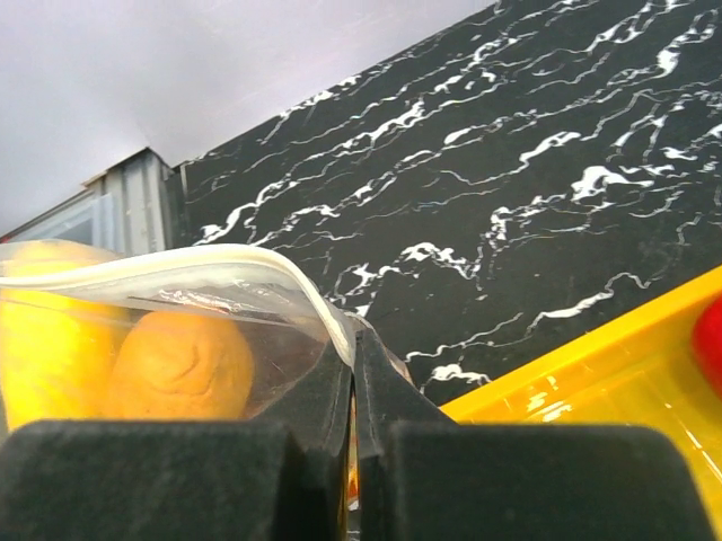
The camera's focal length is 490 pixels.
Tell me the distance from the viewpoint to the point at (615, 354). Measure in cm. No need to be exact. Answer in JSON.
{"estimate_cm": 29}

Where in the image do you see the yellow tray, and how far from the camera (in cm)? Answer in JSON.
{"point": [602, 395], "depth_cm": 31}

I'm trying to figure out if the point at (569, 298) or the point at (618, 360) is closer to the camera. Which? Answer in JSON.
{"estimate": "point at (618, 360)"}

